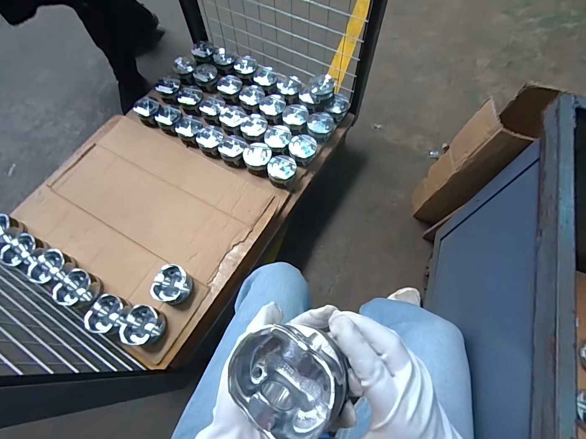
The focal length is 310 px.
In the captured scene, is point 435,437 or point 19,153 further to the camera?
point 19,153

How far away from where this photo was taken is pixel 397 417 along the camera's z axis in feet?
0.75

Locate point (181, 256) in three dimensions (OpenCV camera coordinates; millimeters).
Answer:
(-289, 97, 812)

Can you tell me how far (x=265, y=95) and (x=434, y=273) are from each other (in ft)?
2.52

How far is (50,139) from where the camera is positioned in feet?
4.51

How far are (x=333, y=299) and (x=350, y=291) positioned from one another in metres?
0.06

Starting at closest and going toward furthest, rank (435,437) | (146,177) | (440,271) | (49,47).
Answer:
(435,437), (440,271), (146,177), (49,47)

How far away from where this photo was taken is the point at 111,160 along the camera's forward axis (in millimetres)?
968

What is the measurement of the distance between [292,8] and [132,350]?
3.368ft

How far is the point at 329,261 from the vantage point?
1074 millimetres

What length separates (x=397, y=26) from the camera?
143.5cm

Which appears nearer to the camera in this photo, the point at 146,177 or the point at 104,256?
the point at 104,256

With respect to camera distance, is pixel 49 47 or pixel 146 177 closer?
pixel 146 177

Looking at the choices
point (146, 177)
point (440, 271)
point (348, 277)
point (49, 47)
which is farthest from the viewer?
point (49, 47)

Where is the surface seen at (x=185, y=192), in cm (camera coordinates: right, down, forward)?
(-30.8, -7.7, 90.2)

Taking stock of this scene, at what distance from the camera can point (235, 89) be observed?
3.651ft

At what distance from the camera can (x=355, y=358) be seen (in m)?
0.24

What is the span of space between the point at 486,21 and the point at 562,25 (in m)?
0.33

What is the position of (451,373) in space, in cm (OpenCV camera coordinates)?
(23.1, 22.4, 45.8)

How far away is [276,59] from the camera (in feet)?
3.67

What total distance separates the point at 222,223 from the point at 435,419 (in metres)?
0.69

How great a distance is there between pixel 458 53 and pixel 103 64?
1.61m

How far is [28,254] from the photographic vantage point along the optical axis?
2.612ft
